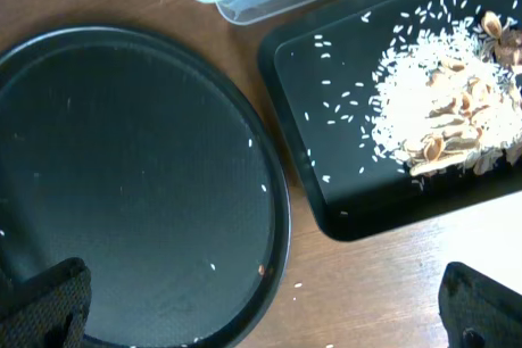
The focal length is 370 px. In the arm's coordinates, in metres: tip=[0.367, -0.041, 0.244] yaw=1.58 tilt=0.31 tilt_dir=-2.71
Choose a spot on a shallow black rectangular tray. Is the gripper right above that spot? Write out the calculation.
Shallow black rectangular tray: pixel (371, 201)
Spot straight below the gripper: (299, 145)
Error right in the image ~ 0.067 m
Error up in the image ~ -0.051 m
Image right, in the arm's axes = (cos(yaw), sin(yaw)) = (cos(1.58), sin(1.58)) = (-0.009, 1.000)
Image up, in the arm's axes = (-sin(yaw), cos(yaw)) = (-1.000, -0.009)
Move = error right * image right + error up * image up = 0.067 * (-0.009, 1.000) + (-0.051) * (-1.000, -0.009) = (0.050, 0.067) m
Target = tip + move = (0.367, -0.041) + (0.050, 0.067) = (0.417, 0.026) m
Length of the move = sqrt(0.050**2 + 0.067**2) = 0.084 m
Lined up (within 0.02 m)? 0.084 >= 0.02, so no
